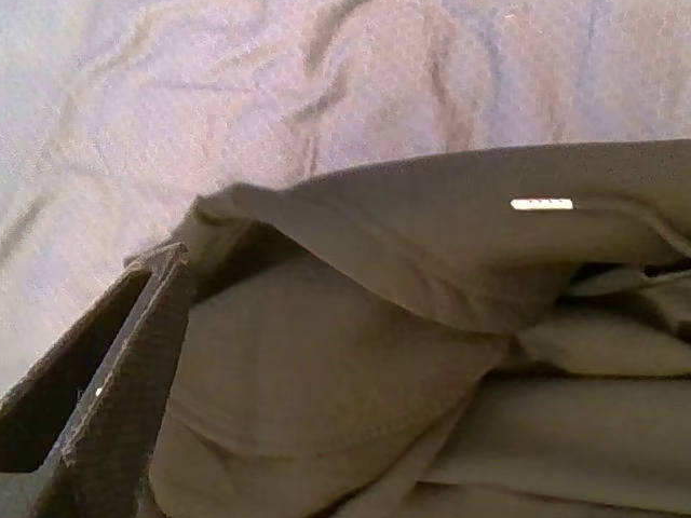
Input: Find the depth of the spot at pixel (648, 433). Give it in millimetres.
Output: 272
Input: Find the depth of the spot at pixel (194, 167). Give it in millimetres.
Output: 434
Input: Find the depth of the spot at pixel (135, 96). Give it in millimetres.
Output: 456
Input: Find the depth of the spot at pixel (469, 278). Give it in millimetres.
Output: 252
